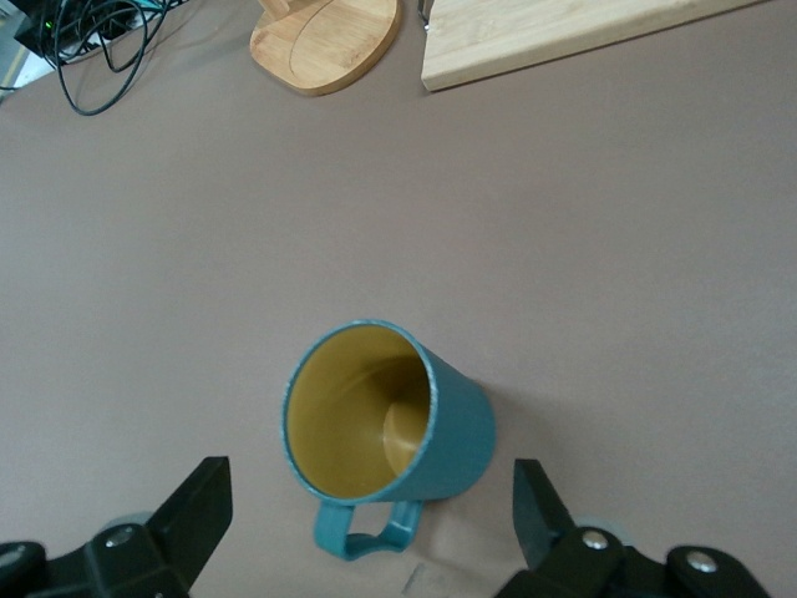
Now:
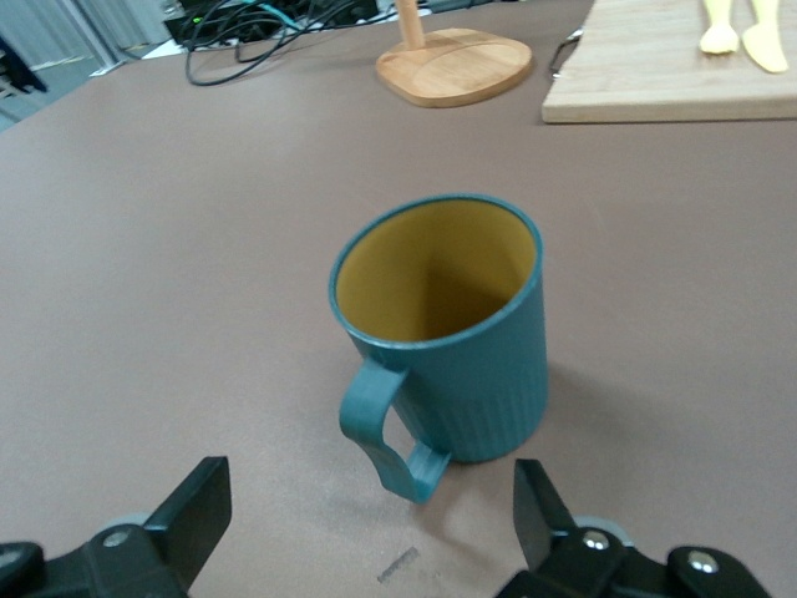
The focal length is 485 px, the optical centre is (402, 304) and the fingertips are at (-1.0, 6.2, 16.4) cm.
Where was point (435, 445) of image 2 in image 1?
[407, 498]
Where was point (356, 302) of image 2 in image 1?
[310, 445]
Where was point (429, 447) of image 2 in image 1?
[404, 501]
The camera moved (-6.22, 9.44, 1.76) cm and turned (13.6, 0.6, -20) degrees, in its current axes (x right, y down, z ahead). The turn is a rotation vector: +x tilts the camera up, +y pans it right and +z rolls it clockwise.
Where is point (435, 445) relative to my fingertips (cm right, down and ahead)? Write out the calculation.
Match in image 1: (407, 498)
Lens distortion: small
Without the rotation = (407, 498) rotated by (-13.6, -0.6, 20) degrees = (305, 633)
Disparity in y = 633 − 445 = 188 px
Pixels from centre = 633 − 304 = 329 px
Depth = (focal length × move down − pixels from centre × move ahead) ÷ disparity = (485 × 9.44 − 329 × 1.76) ÷ 188 = (4578.4 − 579.04) ÷ 188 = 3999.36 ÷ 188 = 21.3 cm
Right of the camera = (x − centre x) × depth ÷ focal length = (435 − 402) × 21.3 ÷ 485 = 1.4 cm
Down from the camera = (y − centre y) × depth ÷ focal length = (445 − 304) × 21.3 ÷ 485 = 6.2 cm
Offset = (right, down, depth) − fingertips = (1.4, 6.2, 21.3) − (-1.0, 6.2, 16.4) = (2.4, 0.0, 4.9) cm
If I closed now, would that point be between the fingertips? no
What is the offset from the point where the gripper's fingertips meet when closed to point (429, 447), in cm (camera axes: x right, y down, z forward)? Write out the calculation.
Match in image 1: (404, 501)
Lens distortion: small
Without the rotation = (404, 501) rotated by (-13.6, -0.6, 20) degrees = (300, 636)
Disparity in y = 636 − 447 = 189 px
Pixels from centre = 636 − 304 = 332 px
Depth = (focal length × move down − pixels from centre × move ahead) ÷ disparity = (485 × 9.44 − 332 × 1.76) ÷ 189 = (4578.4 − 584.32) ÷ 189 = 3994.08 ÷ 189 = 21.1 cm
Right of the camera = (x − centre x) × depth ÷ focal length = (429 − 402) × 21.1 ÷ 485 = 1.2 cm
Down from the camera = (y − centre y) × depth ÷ focal length = (447 − 304) × 21.1 ÷ 485 = 6.2 cm
Offset = (right, down, depth) − fingertips = (1.2, 6.2, 21.1) − (-1.0, 6.2, 16.4) = (2.2, 0.0, 4.7) cm
If I closed now, would that point be between the fingertips? no
